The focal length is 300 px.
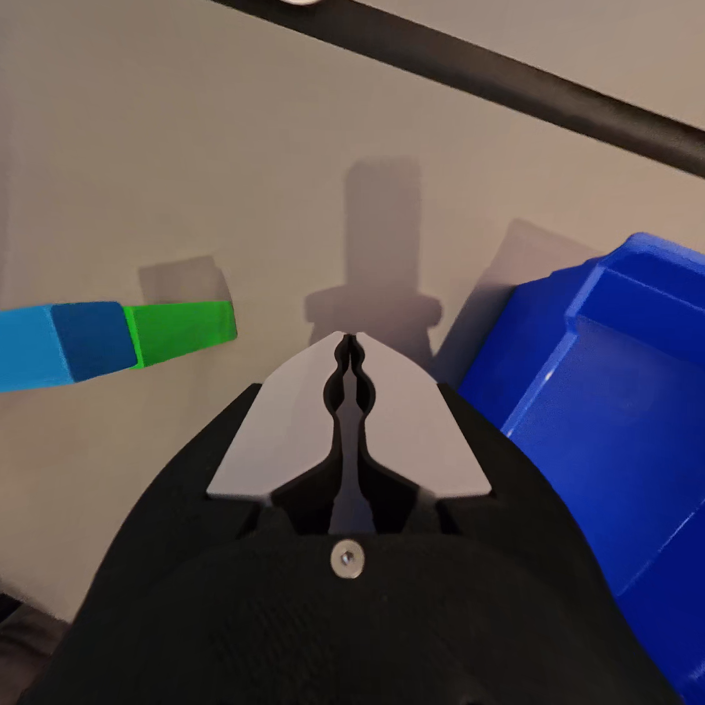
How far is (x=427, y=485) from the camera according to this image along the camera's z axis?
0.066m

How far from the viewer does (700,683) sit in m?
0.175

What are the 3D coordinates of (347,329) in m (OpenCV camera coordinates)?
(-0.004, -0.016, 0.216)

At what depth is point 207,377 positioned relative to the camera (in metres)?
0.238

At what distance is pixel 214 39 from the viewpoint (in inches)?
7.36

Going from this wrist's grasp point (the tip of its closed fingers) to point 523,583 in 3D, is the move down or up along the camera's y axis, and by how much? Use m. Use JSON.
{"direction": "down", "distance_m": 0.044}

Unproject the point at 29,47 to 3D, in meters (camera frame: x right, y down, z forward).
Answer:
(-0.220, -0.207, 0.201)

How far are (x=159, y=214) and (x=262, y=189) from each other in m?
0.081

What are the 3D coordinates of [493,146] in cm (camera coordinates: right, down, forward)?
(8.6, -12.6, 18.1)

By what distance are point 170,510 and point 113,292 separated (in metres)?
0.241

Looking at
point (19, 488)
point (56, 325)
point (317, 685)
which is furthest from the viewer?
point (19, 488)

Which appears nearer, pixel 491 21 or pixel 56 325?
pixel 56 325

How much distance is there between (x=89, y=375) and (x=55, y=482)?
0.268m

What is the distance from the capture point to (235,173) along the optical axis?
0.202 m

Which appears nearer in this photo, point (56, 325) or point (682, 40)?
point (56, 325)

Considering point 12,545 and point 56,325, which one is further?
point 12,545

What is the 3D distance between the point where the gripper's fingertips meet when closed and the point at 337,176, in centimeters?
12.1

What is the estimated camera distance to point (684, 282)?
0.104m

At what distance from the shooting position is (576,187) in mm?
180

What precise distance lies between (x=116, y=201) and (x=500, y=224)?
0.270 metres

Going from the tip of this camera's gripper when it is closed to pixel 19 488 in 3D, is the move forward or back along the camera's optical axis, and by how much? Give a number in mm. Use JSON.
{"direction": "forward", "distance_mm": 143}

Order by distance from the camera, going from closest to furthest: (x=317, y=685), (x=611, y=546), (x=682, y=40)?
(x=317, y=685) < (x=682, y=40) < (x=611, y=546)

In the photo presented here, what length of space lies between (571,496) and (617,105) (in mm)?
253

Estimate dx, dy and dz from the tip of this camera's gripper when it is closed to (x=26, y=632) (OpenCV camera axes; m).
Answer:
(-0.412, 0.361, 0.230)

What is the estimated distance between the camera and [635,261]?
0.338 feet

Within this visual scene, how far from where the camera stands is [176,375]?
241 mm

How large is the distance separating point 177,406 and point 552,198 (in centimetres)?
31.0
